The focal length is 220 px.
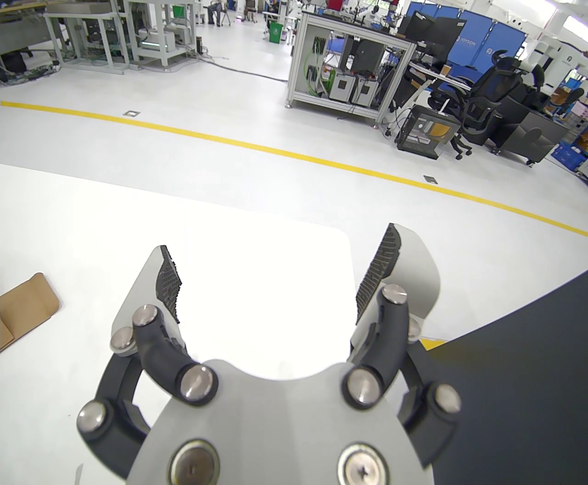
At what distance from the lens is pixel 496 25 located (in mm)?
3846

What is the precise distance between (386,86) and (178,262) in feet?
10.03

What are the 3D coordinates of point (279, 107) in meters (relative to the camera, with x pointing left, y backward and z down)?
(0.078, -2.605, -1.523)

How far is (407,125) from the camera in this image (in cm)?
232.4

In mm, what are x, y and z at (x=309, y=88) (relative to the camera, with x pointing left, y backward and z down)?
(-277, -2540, -1726)

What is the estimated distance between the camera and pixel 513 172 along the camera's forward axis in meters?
2.74

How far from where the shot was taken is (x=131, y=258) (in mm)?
350

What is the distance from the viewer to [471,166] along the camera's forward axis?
2548mm

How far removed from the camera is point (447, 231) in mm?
1632

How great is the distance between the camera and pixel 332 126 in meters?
2.54

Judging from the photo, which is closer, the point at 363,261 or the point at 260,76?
the point at 363,261

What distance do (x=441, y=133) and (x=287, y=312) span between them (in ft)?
9.42

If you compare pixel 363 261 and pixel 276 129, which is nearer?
pixel 363 261

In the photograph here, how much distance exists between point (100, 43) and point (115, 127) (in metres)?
2.25

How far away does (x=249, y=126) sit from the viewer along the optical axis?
7.061 ft

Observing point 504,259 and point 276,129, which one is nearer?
point 504,259

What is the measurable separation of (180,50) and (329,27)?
202.7 centimetres
